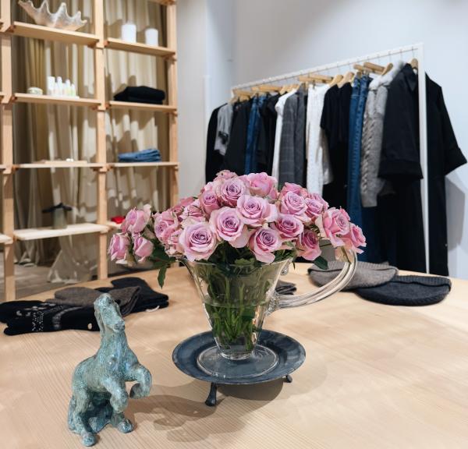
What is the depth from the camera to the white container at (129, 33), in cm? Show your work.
Edge pixels: (128, 22), (128, 42)
Physical size across the line of sight ~ 14.4 cm
Size in pixels = 42 - 22 = 20 px
Focal length ~ 480 px
Distance from the camera = focal length * physical size / size in pixels = 480 * 14.4 / 20 = 345.6 cm
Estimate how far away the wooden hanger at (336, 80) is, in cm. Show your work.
Edge pixels: (340, 74), (331, 87)
Physical size across the line of sight ~ 9.8 cm
Size in pixels = sqrt((340 - 331)**2 + (87 - 74)**2) = 16 px
Distance from the camera = focal length * physical size / size in pixels = 480 * 9.8 / 16 = 294.0 cm
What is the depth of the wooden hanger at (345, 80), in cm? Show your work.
Edge pixels: (337, 85), (354, 73)
Physical size across the line of sight ~ 12.0 cm
Size in pixels = sqrt((354 - 337)**2 + (85 - 73)**2) = 21 px
Distance from the camera = focal length * physical size / size in pixels = 480 * 12.0 / 21 = 274.3 cm
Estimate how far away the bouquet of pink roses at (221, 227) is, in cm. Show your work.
Edge pixels: (110, 259), (360, 228)
Physical size across the line of sight ~ 38.6 cm
Size in pixels = sqrt((360 - 110)**2 + (259 - 228)**2) = 252 px
Distance from the camera = focal length * physical size / size in pixels = 480 * 38.6 / 252 = 73.5 cm
